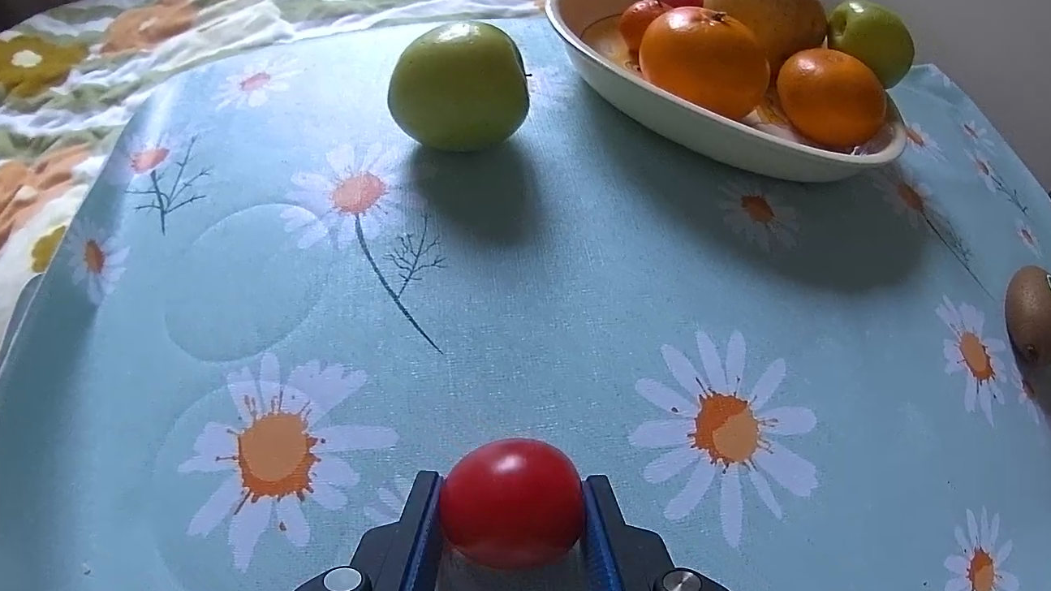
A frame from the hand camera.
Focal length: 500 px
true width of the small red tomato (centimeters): 3.3
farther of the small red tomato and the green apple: green apple
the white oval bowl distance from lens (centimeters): 16.9
